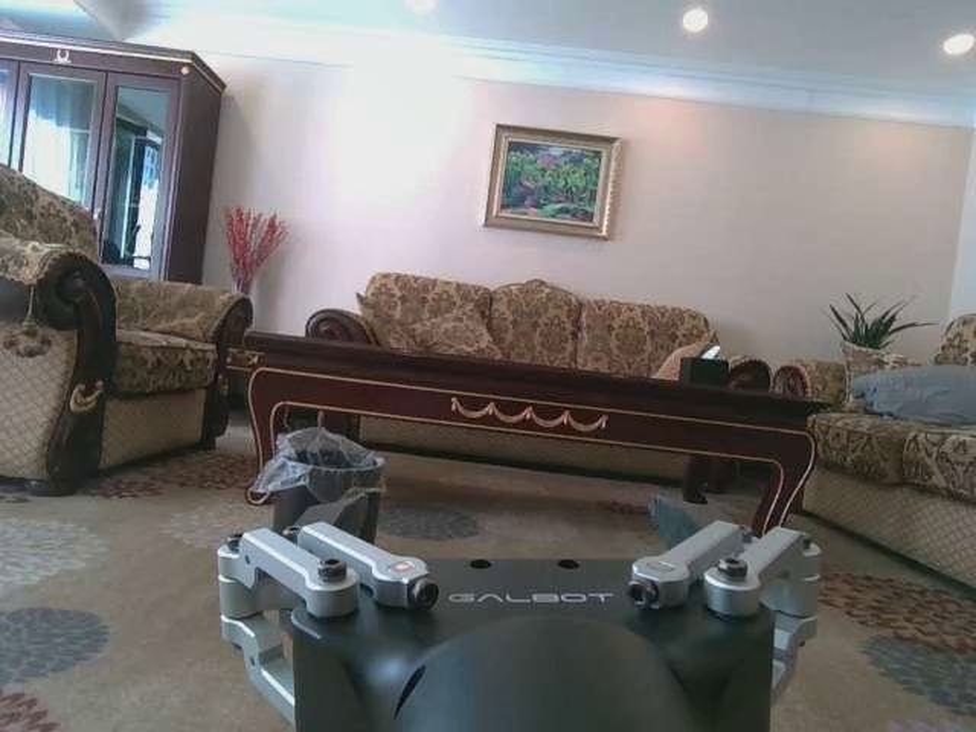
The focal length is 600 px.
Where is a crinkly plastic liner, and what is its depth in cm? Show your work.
Pixel: (299, 458)
Opposite edges: (273, 458), (381, 473)
Size in the image = √((381 - 273)² + (473 - 458)²) = 109 px
Actual size ≈ 22.0 cm
Distance = focal length · actual size / size in the image = 600 · 22.0 / 109 = 121.1 cm
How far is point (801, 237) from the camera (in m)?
3.78
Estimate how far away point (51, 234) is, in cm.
220.1
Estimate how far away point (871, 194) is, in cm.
376.6
